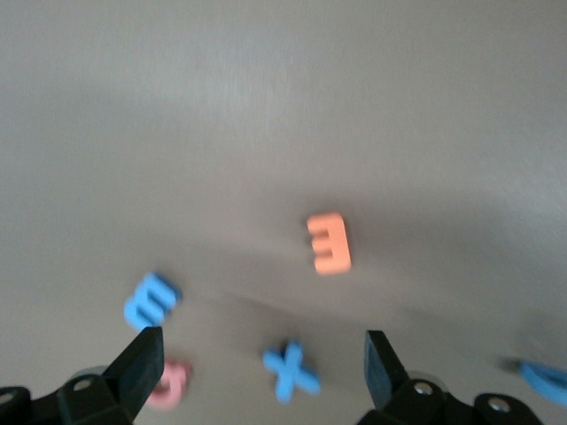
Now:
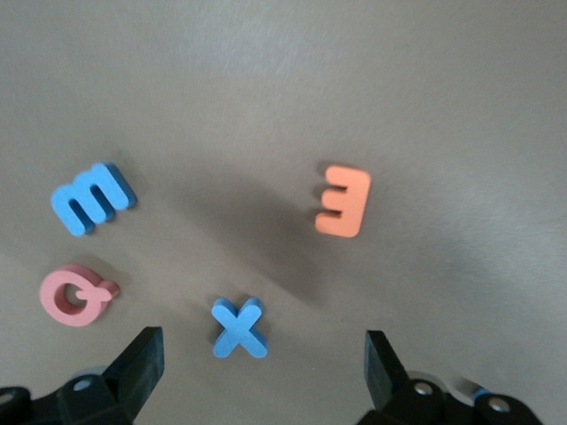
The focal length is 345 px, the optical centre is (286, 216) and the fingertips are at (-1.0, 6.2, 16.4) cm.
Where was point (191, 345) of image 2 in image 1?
[259, 400]
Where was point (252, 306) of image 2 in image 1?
[293, 348]
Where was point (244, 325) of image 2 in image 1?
[293, 366]
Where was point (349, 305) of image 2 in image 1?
[370, 324]
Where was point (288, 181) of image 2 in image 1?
[284, 241]
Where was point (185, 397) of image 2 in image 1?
out of view
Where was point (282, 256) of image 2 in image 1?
[301, 300]
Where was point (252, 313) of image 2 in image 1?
[295, 354]
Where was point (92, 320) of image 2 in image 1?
[179, 400]
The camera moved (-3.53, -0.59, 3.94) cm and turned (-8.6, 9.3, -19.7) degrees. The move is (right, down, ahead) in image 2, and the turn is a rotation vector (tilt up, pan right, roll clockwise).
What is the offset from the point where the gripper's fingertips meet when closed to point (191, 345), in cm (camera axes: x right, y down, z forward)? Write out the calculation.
In image 1: (259, 400)
Lens distortion: small
With the camera's turn undone = (259, 400) rotated by (8.6, -9.3, 19.7) degrees = (155, 316)
Shift in x = 155 - 191 = -36 px
Pixels from centre = 155 - 286 = -131 px
Depth = (focal length × move right - pixels from centre × move ahead) / shift = (345 × (-3.53) - (-131) × 3.94) / (-36) = (-1217.85 - (-516.14)) / (-36) = -701.71 / (-36) = 19.5 cm
Right of the camera = (x - centre x) × depth / focal length = (191 - 286) × 19.5 / 345 = -5.4 cm
Down from the camera = (y - centre y) × depth / focal length = (345 - 216) × 19.5 / 345 = 7.3 cm
Offset = (right, down, depth) - fingertips = (-5.4, 7.3, 19.5) - (-1.0, 6.2, 16.4) = (-4.4, 1.1, 3.1) cm
Is that point where the fingertips would close? no
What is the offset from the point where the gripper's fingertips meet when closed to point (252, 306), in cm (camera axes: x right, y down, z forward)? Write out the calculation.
In image 1: (293, 348)
Lens distortion: small
With the camera's turn undone = (293, 348) rotated by (8.6, -9.3, 19.7) degrees = (203, 280)
Shift in x = 203 - 252 = -49 px
Pixels from centre = 203 - 286 = -83 px
Depth = (focal length × move right - pixels from centre × move ahead) / shift = (345 × (-3.53) - (-83) × 3.94) / (-49) = (-1217.85 - (-327.02)) / (-49) = -890.83 / (-49) = 18.2 cm
Right of the camera = (x - centre x) × depth / focal length = (252 - 286) × 18.2 / 345 = -1.8 cm
Down from the camera = (y - centre y) × depth / focal length = (306 - 216) × 18.2 / 345 = 4.7 cm
Offset = (right, down, depth) - fingertips = (-1.8, 4.7, 18.2) - (-1.0, 6.2, 16.4) = (-0.8, -1.5, 1.8) cm
Is that point where the fingertips would close? no
